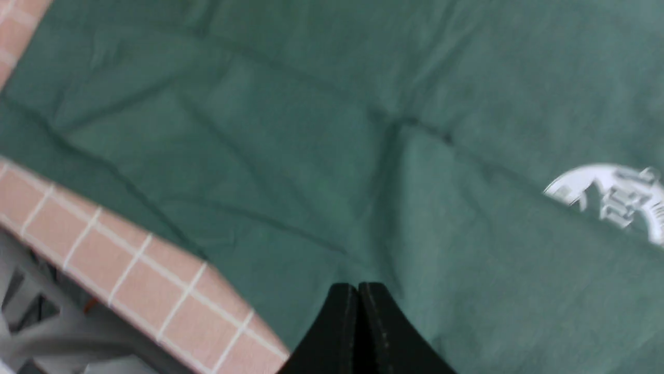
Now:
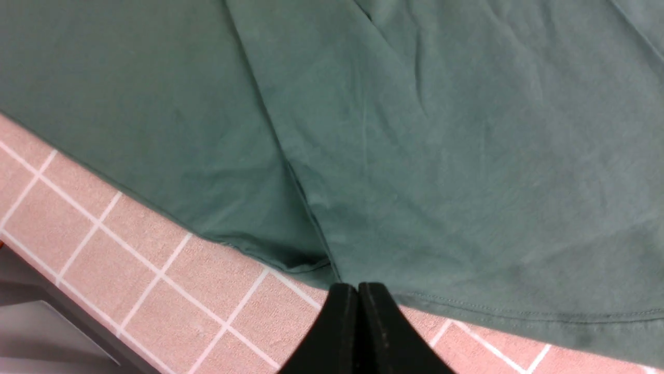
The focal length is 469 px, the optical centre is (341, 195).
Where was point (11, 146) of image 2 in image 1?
[115, 236]
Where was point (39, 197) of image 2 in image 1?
[138, 277]
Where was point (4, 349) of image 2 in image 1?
out of view
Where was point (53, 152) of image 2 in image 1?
[148, 239]
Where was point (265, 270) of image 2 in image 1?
hidden
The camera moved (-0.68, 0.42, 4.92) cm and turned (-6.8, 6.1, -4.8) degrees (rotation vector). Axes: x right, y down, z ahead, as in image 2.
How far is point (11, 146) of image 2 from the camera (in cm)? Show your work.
In image 1: (115, 236)
Lens distortion: small
With the camera's turn undone = (115, 236) rotated by (6.8, -6.1, 4.8) degrees = (50, 159)
Shift in x = 50 - 11 = 39 px
Pixels from centre = 50 - 341 = -291 px
Depth = (focal length * move right - pixels from centre * move ahead) / shift = (469 * (-0.68) - (-291) * 4.92) / 39 = (-318.92 - (-1431.72)) / 39 = 1112.8 / 39 = 28.5 cm
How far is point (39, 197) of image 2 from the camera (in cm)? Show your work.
In image 1: (138, 277)
Lens distortion: small
With the camera's turn undone = (138, 277) rotated by (6.8, -6.1, 4.8) degrees = (74, 203)
Shift in x = 74 - 39 = 35 px
Pixels from centre = 74 - 341 = -267 px
Depth = (focal length * move right - pixels from centre * move ahead) / shift = (469 * (-0.68) - (-267) * 4.92) / 35 = (-318.92 - (-1313.64)) / 35 = 994.72 / 35 = 28.4 cm
